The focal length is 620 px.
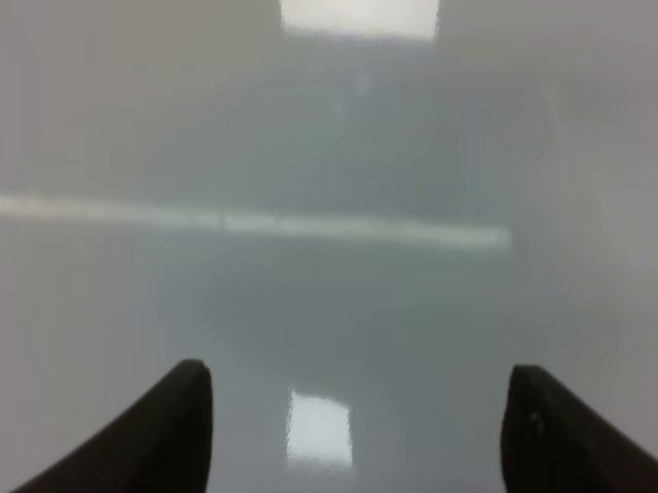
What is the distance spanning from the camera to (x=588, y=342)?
277 millimetres

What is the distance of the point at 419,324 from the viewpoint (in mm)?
279

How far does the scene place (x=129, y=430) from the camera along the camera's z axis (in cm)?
9.3

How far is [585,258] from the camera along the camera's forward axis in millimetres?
282

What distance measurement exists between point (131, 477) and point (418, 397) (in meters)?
0.206

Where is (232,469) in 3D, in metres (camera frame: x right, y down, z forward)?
(-0.045, 0.096, 0.275)

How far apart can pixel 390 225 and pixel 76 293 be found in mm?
147

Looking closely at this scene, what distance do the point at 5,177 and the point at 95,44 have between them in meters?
0.076

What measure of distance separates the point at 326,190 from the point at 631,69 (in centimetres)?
15.3

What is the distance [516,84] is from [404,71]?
0.172ft

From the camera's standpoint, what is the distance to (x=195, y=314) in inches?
11.18

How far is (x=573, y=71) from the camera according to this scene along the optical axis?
0.963ft

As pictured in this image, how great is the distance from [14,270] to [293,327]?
0.131 meters

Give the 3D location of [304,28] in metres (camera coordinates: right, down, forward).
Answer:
(-0.014, -0.106, 0.300)

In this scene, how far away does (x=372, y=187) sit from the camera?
0.289m

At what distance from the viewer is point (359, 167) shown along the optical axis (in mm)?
290

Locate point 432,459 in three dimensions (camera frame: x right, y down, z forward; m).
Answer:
(0.042, 0.091, 0.272)

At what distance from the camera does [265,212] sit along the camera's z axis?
289mm
